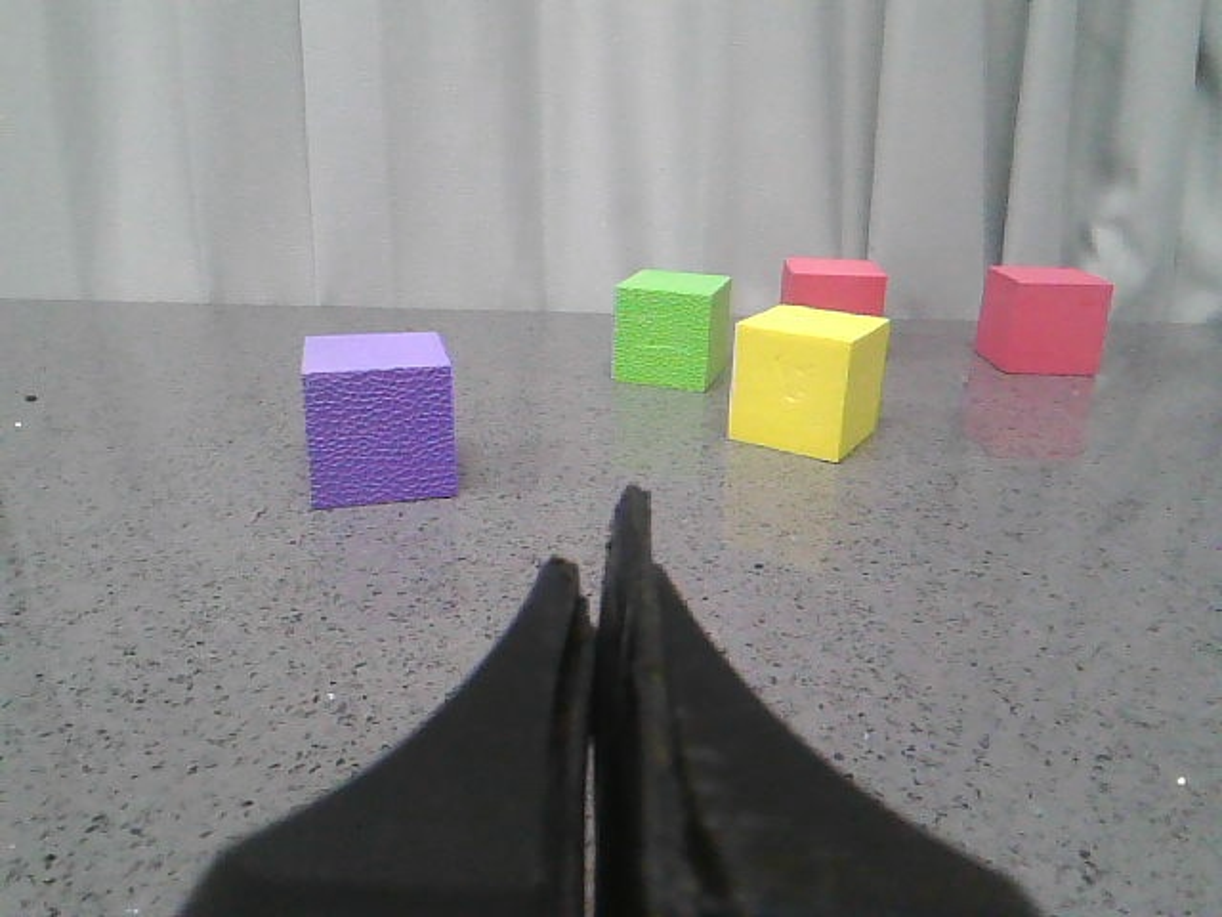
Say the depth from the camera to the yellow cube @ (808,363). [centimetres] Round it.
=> 45 centimetres.
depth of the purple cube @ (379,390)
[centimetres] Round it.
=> 39 centimetres.
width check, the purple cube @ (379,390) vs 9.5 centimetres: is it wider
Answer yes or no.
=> No.
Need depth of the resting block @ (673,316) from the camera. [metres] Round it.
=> 0.56 metres.
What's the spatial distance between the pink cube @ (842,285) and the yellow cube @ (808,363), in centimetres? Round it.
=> 18 centimetres.
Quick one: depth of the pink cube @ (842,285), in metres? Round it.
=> 0.62 metres.
